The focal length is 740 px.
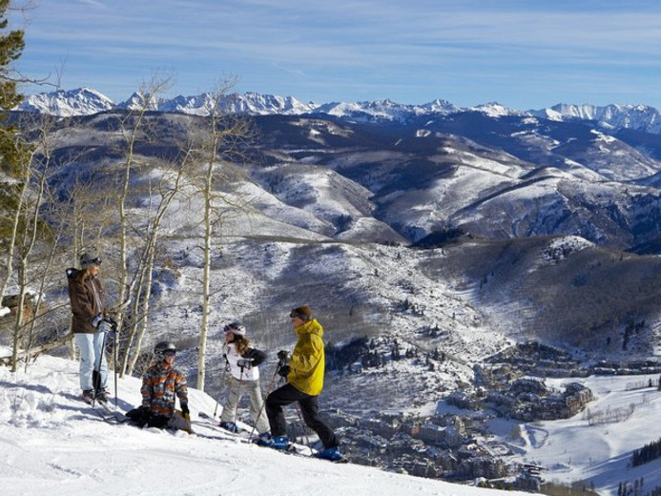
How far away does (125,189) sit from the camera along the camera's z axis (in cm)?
2524

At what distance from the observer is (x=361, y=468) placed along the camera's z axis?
13.1 metres

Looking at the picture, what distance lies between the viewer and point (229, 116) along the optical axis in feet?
92.6

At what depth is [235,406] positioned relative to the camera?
622 inches

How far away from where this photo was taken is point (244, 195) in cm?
2749

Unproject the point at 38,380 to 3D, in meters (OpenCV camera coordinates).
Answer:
(-5.73, 2.59, 14.48)

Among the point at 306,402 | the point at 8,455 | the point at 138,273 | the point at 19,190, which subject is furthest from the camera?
the point at 19,190

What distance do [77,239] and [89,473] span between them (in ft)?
73.1

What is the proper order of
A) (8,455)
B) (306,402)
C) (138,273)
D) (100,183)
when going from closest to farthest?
1. (8,455)
2. (306,402)
3. (138,273)
4. (100,183)

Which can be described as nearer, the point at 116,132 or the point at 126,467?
the point at 126,467

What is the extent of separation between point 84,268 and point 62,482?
5245 millimetres

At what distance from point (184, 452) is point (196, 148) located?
16.4m

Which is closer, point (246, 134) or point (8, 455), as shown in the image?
point (8, 455)

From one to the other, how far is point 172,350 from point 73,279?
2309 millimetres

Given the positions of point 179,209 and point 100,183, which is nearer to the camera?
point 179,209

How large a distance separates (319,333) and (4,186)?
23157mm

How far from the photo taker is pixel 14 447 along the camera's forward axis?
35.5ft

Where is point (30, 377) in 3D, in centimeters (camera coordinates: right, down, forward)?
(-595, 256, 1465)

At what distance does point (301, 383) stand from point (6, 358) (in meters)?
7.45

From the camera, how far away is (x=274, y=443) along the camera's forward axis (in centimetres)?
1416

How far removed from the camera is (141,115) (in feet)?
81.6

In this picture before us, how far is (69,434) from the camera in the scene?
11832 mm

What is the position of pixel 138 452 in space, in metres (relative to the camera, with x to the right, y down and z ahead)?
(-2.96, 3.15, 11.41)
